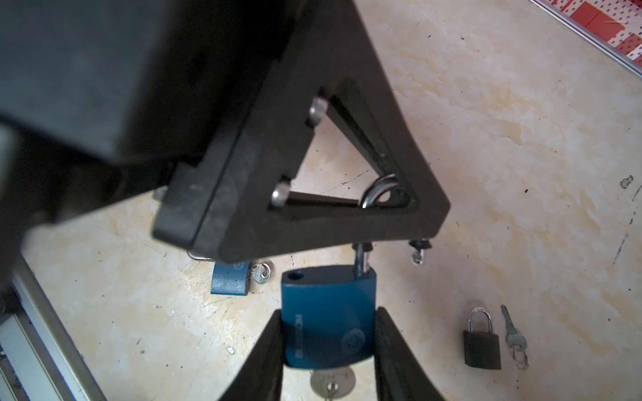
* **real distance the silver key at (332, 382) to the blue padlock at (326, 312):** 26 millimeters
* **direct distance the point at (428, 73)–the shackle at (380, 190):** 297 millimeters
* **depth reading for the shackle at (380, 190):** 82 millimeters
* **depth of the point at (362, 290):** 88 millimeters
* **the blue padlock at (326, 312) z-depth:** 85 millimeters
